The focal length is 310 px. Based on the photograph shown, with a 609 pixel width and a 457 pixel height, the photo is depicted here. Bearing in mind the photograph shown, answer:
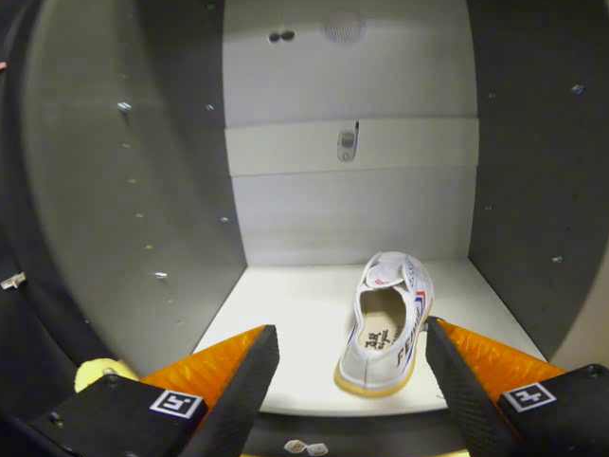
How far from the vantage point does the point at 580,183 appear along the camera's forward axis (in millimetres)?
156

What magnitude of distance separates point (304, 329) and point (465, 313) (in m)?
0.176

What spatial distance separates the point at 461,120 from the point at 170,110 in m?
0.345

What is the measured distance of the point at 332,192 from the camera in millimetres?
409

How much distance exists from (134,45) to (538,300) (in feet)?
1.466

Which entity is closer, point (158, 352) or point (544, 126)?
point (544, 126)

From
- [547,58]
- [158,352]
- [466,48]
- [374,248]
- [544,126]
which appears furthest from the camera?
[374,248]

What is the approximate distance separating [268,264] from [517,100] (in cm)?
41.2

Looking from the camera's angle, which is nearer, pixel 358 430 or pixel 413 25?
pixel 358 430

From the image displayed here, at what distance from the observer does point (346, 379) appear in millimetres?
230

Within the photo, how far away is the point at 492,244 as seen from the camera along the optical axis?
0.326 meters

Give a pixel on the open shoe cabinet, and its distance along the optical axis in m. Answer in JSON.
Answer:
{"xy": [346, 129], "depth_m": 0.371}

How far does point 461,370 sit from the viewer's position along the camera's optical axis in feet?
0.307

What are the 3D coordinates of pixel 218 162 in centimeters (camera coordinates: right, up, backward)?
(-11.3, 9.4, -38.2)

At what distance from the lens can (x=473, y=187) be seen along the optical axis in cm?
37.1

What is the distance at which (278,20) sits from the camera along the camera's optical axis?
0.324 meters

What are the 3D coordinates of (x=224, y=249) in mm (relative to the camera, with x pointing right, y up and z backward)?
(-104, -33, -397)

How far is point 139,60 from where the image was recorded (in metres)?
0.204
